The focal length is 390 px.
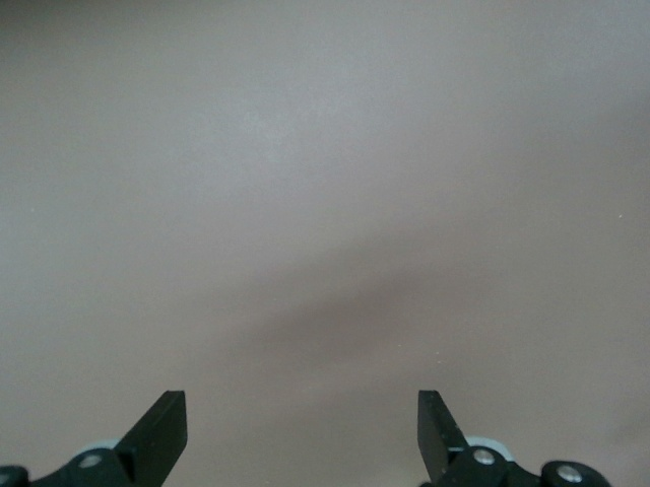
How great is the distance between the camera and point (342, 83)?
52.2 centimetres

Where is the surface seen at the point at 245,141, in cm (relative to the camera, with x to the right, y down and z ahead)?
(-11.1, -14.3, 52.8)

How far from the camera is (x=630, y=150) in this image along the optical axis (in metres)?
0.559

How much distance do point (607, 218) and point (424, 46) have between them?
14.47 inches

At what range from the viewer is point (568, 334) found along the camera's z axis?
60.4 centimetres

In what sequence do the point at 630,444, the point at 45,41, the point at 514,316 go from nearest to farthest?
the point at 45,41 → the point at 514,316 → the point at 630,444

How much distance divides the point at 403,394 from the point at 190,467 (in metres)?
0.352

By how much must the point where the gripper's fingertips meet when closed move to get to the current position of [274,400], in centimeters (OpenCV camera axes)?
(-7.1, 17.0, 43.3)

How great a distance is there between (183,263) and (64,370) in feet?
0.796

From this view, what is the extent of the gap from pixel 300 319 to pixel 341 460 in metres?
0.246

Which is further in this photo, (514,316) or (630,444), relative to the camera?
(630,444)

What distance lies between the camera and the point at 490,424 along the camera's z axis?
625 mm

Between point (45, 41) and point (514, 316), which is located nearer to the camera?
point (45, 41)

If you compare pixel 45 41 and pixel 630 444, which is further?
pixel 630 444

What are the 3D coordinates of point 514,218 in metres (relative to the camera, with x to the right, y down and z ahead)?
(0.270, -0.042, 0.568)

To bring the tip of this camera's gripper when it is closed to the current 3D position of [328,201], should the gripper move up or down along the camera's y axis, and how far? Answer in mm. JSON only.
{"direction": "up", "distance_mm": 127}

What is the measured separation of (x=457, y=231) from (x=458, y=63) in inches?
9.01

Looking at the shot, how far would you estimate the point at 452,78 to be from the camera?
1.732 ft

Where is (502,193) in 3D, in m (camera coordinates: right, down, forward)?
(0.249, -0.078, 0.560)

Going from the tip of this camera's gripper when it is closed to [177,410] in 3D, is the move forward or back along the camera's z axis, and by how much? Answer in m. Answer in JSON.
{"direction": "back", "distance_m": 0.022}

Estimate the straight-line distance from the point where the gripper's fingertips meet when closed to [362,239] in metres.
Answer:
0.407

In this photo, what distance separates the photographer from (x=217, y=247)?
551 millimetres

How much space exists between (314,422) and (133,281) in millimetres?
342

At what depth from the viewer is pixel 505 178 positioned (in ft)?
1.824

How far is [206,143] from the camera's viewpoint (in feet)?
1.724

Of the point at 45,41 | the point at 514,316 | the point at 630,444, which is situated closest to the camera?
the point at 45,41

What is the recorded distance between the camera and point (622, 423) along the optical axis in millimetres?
637
